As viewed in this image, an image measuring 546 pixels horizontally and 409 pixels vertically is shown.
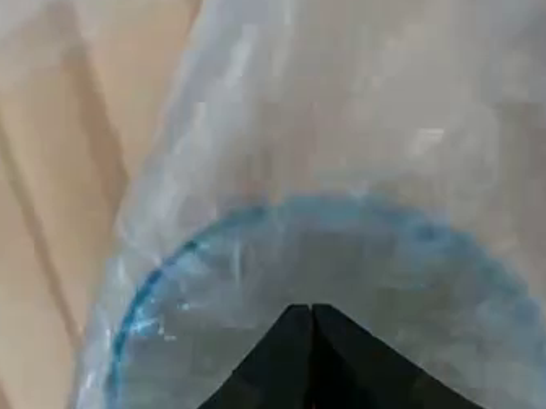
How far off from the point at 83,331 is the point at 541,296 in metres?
0.176

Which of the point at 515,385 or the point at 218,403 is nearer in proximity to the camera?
the point at 218,403

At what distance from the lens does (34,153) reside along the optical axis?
21.1 centimetres

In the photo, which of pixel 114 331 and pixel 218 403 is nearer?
pixel 218 403

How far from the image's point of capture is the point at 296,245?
0.195m

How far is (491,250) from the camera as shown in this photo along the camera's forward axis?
186mm

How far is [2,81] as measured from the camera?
0.211 meters

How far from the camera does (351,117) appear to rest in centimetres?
19.1

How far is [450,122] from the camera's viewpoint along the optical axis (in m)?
0.186

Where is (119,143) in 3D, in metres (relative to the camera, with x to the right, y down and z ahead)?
(-0.060, -0.023, 0.206)

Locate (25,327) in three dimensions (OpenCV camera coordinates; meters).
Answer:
(-0.105, 0.052, 0.217)

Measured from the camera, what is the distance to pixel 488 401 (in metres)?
0.189

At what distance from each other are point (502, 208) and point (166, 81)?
0.428 ft

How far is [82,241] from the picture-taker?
0.211m

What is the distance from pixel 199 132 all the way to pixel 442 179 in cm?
9.0

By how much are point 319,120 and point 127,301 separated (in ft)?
0.338

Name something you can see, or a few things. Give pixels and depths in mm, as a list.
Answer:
- bubble wrap (316, 278): 195 mm
